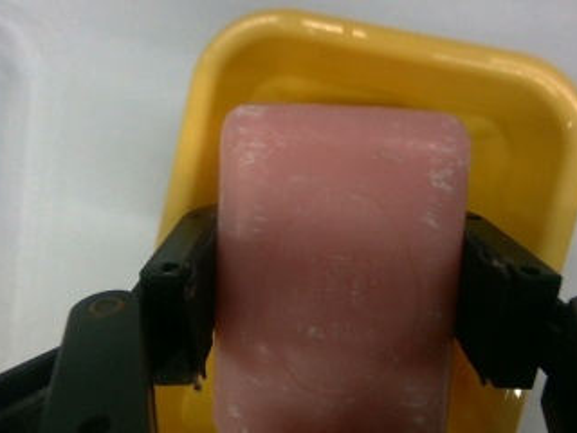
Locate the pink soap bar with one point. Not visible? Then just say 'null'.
(341,271)
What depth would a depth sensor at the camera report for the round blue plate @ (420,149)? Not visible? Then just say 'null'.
null
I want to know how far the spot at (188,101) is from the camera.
~92 mm.
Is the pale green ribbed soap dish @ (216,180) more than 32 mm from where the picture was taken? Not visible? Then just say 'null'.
null
